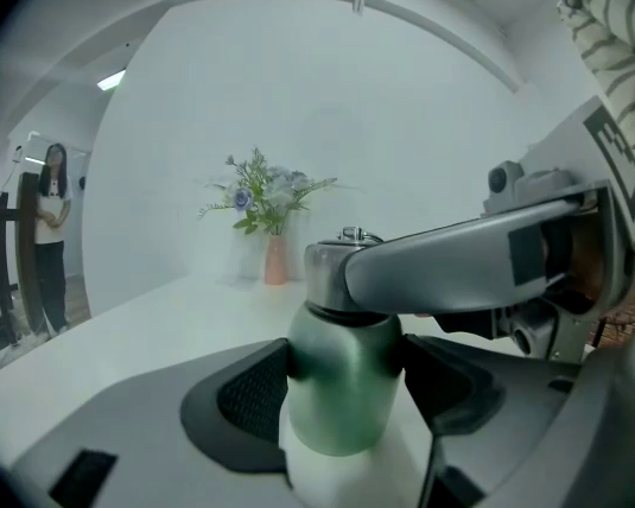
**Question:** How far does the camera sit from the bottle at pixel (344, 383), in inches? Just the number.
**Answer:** 2.7

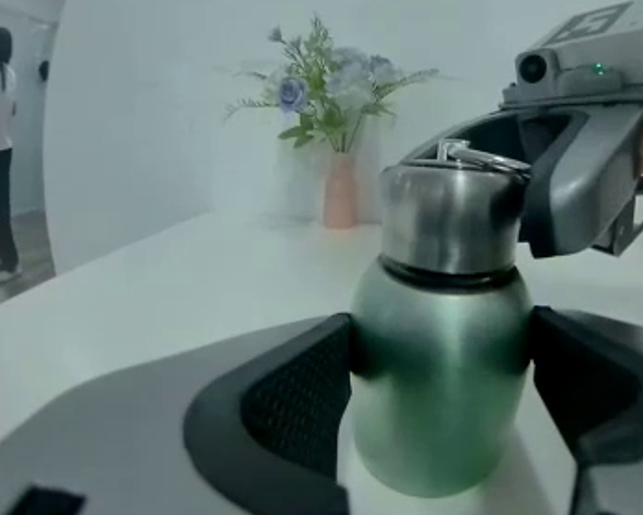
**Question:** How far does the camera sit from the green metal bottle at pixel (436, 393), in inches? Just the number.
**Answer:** 3.8

